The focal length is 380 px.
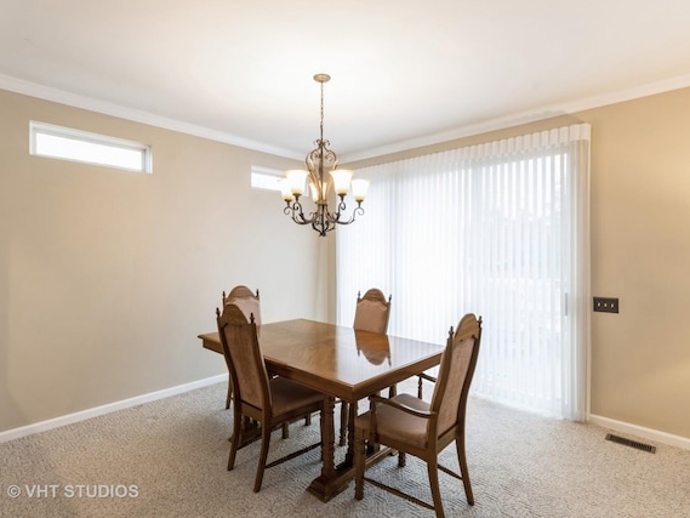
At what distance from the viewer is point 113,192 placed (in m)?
3.46

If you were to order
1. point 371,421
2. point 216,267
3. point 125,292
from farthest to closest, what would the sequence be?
1. point 216,267
2. point 125,292
3. point 371,421

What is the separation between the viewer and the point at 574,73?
8.90 ft

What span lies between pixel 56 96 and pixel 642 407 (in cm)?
533

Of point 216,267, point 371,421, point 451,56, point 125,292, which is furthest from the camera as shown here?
point 216,267

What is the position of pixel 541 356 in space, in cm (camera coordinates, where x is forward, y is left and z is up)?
(336, -178, -88)

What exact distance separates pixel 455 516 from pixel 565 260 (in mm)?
2241

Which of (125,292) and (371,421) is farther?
(125,292)

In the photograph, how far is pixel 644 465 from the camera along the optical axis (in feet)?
8.32

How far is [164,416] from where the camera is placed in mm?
3364

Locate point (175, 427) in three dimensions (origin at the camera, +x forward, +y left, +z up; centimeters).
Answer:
(316, 140, -140)

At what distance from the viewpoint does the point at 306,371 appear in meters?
2.21

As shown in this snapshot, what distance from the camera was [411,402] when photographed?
2.40 metres

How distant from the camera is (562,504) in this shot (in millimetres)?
2154

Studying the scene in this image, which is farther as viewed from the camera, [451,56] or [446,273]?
[446,273]

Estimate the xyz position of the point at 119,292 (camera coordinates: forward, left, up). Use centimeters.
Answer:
(352, 207, -31)

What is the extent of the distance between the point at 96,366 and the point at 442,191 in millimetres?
3713

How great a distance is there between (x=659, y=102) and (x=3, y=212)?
5.09 meters

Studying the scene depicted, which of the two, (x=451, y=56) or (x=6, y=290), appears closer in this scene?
(x=451, y=56)

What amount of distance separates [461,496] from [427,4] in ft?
9.16

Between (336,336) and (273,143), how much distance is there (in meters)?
2.63

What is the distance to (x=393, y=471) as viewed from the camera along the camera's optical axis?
2.52m

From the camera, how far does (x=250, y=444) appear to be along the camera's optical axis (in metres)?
2.83
